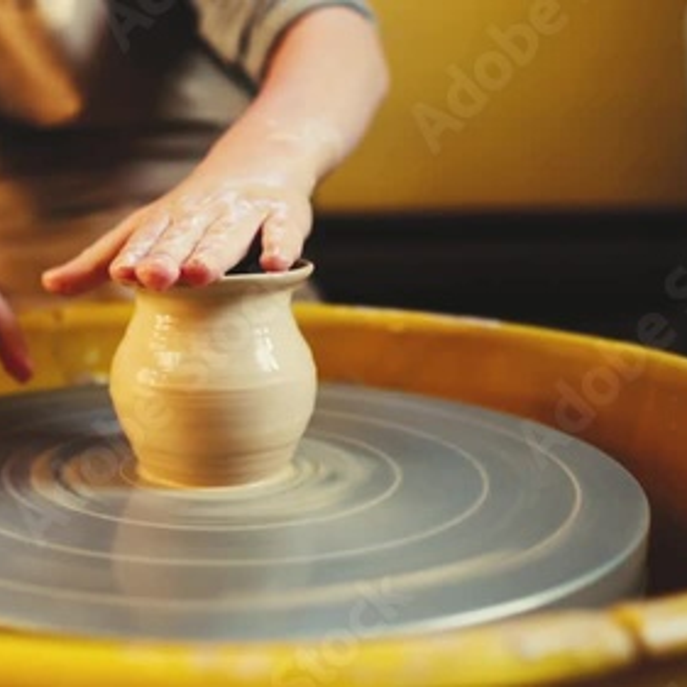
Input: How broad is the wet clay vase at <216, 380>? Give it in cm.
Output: Approximately 7 centimeters.
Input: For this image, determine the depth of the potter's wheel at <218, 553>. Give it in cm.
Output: Approximately 62 centimeters.
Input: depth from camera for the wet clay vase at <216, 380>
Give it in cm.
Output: Approximately 66 centimeters.
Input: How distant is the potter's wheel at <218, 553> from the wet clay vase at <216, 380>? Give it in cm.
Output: Approximately 7 centimeters.
